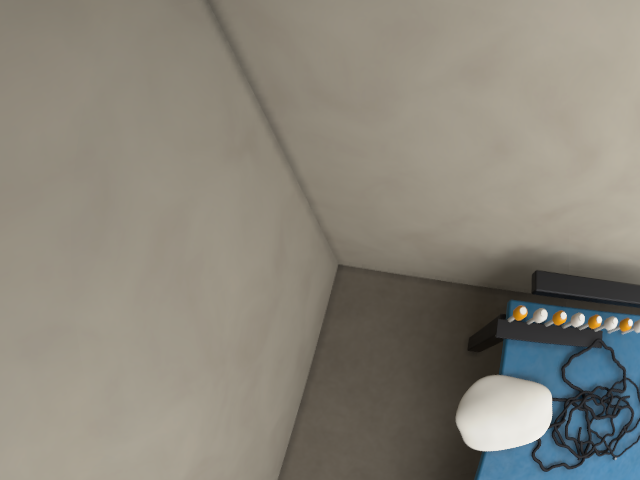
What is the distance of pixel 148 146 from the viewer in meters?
0.608

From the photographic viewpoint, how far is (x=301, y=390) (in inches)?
73.64

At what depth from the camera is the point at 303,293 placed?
166.9cm

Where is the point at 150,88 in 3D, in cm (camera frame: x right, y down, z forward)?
(-37.1, -33.2, 57.2)

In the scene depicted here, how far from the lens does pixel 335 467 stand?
1.637 metres

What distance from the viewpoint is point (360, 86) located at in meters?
0.832

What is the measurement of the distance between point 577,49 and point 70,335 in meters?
1.261

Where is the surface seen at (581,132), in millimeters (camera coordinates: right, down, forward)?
(769, -316, 673)

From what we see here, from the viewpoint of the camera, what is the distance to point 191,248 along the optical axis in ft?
2.636

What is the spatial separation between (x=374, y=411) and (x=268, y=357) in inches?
34.65

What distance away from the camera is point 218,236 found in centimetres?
91.3

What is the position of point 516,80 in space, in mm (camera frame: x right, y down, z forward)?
(505, -410, 635)

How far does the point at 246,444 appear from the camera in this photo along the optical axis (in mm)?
1219

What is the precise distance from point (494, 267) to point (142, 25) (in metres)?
1.889

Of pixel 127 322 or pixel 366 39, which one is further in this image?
pixel 366 39

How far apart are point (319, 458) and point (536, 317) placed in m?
1.538

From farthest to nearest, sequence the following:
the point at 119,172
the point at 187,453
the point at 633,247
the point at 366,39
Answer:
the point at 633,247
the point at 187,453
the point at 366,39
the point at 119,172

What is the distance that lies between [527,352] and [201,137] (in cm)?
141.7

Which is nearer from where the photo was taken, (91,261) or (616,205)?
(91,261)

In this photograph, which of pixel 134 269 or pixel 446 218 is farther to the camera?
pixel 446 218

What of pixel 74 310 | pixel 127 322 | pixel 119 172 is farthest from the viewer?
pixel 127 322

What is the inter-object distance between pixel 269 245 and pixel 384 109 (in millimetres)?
667

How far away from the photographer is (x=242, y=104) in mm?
911
